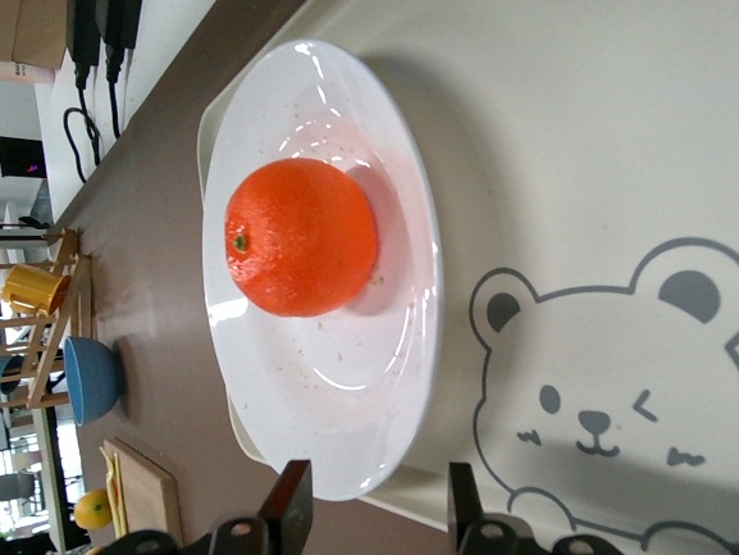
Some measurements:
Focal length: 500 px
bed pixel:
No bed visible.
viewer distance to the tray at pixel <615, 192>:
162 mm.
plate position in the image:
<319, 422>
